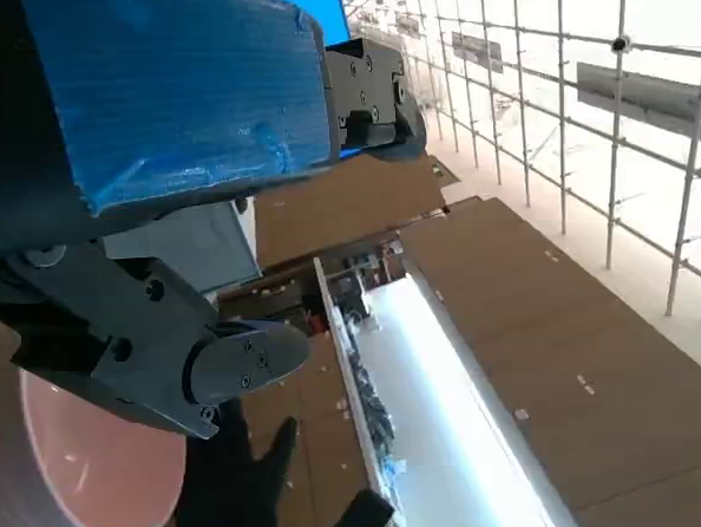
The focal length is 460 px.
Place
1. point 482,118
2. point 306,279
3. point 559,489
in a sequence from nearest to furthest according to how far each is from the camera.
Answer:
point 559,489 → point 306,279 → point 482,118

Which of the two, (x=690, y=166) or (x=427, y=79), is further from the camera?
(x=427, y=79)

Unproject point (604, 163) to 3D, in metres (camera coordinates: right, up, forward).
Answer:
(1.689, 0.663, 3.087)

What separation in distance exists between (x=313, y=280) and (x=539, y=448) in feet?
5.998

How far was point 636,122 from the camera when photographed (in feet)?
8.887

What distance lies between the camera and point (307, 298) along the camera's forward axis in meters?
3.272

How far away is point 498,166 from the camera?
428.4 centimetres

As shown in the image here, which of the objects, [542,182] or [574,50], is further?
[542,182]

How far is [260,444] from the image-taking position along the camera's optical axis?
2.398m

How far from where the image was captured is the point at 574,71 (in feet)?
9.995

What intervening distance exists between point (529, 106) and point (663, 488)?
2844 mm

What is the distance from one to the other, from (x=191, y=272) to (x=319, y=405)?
161.1cm

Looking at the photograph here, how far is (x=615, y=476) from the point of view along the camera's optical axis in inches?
72.31

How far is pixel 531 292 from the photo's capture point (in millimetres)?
2723

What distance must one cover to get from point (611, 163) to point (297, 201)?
2140mm

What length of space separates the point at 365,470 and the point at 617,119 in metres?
2.496

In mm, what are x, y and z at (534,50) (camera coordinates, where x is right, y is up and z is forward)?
(1340, 1559, 3379)

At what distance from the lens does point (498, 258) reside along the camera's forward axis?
119.21 inches

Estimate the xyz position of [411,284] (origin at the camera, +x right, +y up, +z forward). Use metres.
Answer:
(0.436, -0.149, 3.361)

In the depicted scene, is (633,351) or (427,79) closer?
(633,351)

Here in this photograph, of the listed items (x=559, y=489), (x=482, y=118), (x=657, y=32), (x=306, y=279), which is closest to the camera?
(x=559, y=489)

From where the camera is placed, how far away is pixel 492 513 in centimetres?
217.7

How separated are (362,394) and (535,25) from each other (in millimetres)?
2806
